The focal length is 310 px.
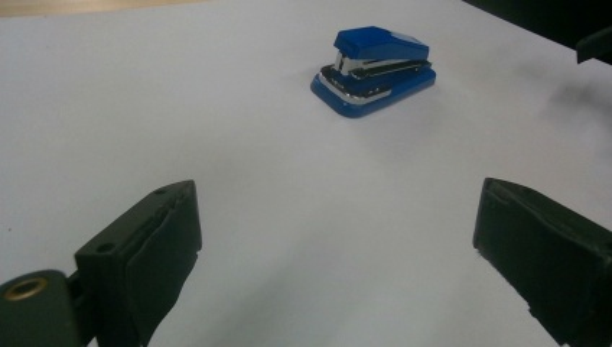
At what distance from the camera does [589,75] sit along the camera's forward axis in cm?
42.6

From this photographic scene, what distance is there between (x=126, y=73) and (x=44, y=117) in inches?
2.70

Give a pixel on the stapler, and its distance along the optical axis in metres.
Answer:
[376,70], 0.266 metres

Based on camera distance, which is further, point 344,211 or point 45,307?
point 344,211

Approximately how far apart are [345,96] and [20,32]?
274 mm

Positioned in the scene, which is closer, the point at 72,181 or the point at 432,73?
the point at 72,181

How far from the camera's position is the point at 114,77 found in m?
0.241

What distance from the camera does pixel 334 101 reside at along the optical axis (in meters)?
0.257

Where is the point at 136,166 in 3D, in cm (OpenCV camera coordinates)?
(-10.2, -0.4, 18.7)

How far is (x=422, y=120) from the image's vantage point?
10.80 inches

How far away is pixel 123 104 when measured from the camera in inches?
8.73

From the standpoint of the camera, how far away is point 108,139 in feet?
0.648

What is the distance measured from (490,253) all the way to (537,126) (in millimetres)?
291

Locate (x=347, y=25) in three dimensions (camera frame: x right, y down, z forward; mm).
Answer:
(51, -186, 391)

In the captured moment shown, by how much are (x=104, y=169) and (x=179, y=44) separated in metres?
0.160

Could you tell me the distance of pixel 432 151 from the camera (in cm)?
24.7

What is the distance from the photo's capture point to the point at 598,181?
0.858 ft

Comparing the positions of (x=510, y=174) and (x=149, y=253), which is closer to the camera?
(x=149, y=253)
